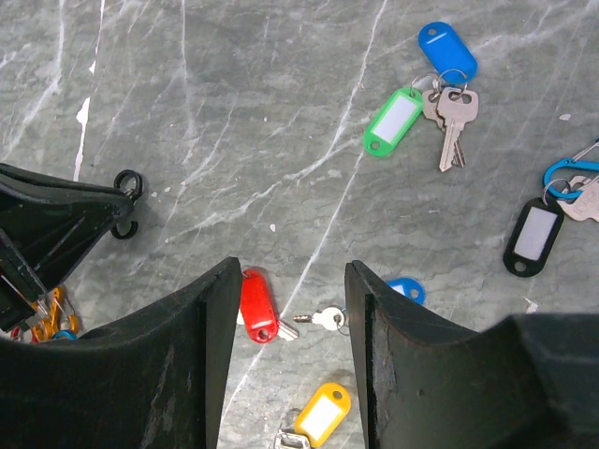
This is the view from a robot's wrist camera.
> From the jaws, how far left or right is the red-tagged key (centimeters)? Number only. Count left as positive.
+2.7
> What is the projected distance from the fingertips to the red-tagged key along the approach direction (centimeters)? Number only.
2.0
